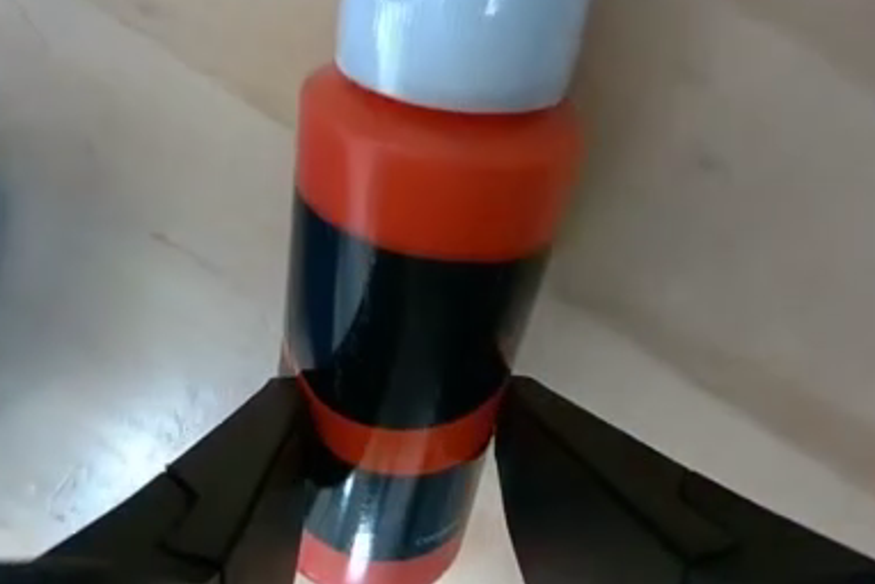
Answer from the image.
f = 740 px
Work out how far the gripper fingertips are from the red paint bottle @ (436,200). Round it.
5 cm

